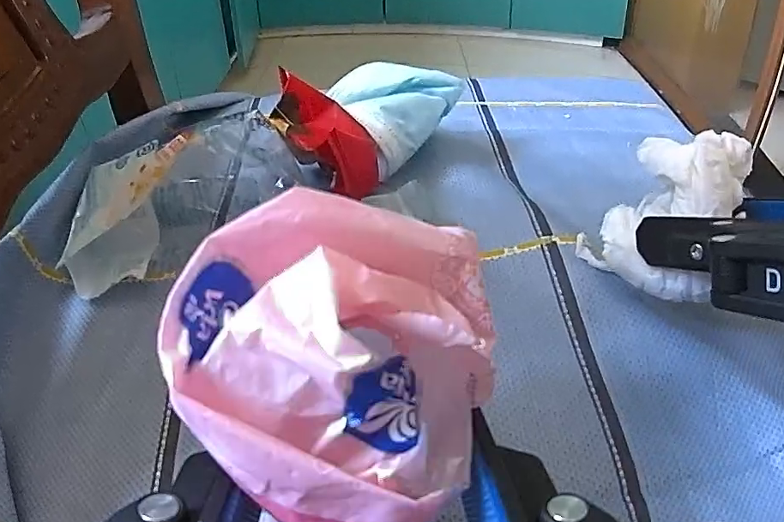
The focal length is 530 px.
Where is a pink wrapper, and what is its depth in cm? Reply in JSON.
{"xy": [327, 336], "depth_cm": 7.7}
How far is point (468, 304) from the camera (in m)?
0.100
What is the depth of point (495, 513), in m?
0.079
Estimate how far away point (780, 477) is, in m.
0.139
